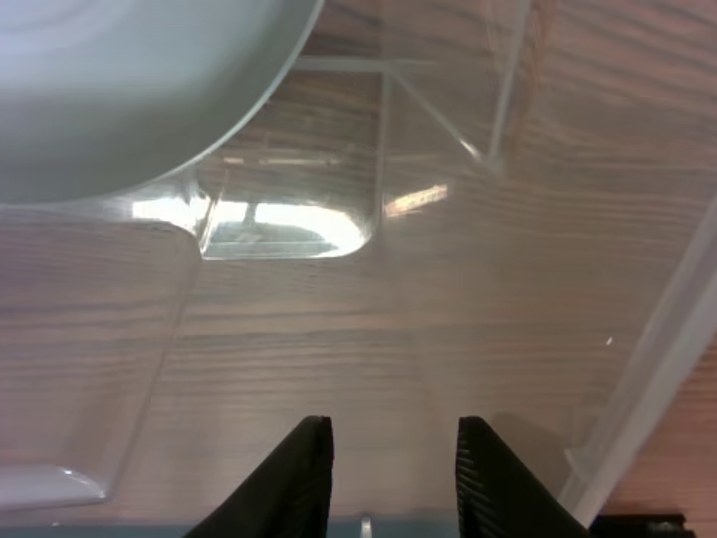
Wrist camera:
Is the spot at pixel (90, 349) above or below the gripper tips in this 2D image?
above

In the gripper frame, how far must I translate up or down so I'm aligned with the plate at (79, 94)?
0.058 m up

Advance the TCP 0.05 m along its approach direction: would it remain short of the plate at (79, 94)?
yep

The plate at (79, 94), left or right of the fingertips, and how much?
0.092 m to the left

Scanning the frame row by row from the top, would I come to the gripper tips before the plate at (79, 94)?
nope

